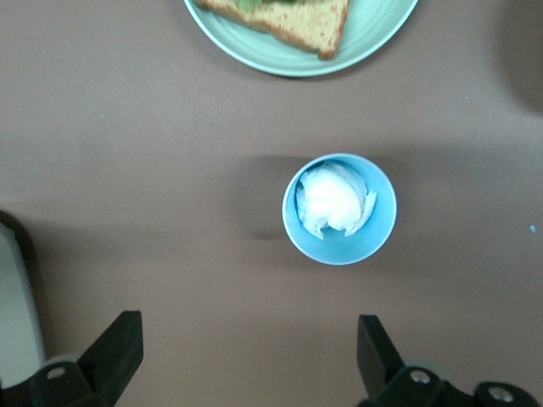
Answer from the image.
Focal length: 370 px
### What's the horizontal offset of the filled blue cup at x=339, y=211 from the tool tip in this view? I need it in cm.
6.1 right

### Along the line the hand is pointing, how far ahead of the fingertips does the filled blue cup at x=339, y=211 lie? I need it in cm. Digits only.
12.6

